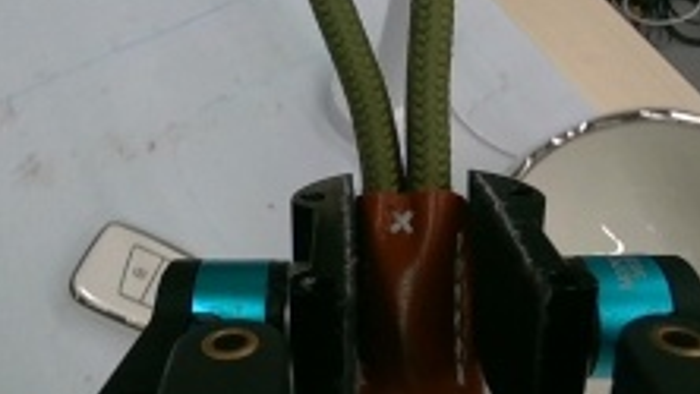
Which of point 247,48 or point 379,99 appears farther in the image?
point 247,48

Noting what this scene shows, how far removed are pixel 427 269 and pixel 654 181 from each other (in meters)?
0.19

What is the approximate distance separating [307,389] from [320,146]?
0.26 m

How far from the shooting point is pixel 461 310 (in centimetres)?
9.7

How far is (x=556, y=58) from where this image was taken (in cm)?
39.9

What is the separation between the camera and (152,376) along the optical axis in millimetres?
76

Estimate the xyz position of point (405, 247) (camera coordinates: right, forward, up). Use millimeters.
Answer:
(8, 96, -7)

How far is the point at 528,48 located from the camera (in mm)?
383

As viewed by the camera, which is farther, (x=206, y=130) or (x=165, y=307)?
(x=206, y=130)

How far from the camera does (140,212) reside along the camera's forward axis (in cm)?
30.8

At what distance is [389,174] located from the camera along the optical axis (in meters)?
0.10

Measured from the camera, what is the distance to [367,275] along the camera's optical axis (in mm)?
97

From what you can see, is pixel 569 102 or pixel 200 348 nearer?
pixel 200 348

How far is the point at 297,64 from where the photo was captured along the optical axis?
1.174 ft

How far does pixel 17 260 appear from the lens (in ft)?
0.95

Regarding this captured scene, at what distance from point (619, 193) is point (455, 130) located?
93mm

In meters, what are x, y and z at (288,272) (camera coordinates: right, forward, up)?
(-0.008, 0.087, -0.010)

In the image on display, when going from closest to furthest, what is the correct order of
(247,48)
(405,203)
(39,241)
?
(405,203), (39,241), (247,48)

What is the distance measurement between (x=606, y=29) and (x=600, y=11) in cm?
1.5

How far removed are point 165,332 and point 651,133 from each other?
8.22 inches

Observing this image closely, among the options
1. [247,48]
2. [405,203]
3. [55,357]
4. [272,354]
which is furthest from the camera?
[247,48]

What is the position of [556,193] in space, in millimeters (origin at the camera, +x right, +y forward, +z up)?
(77, 257, 1)
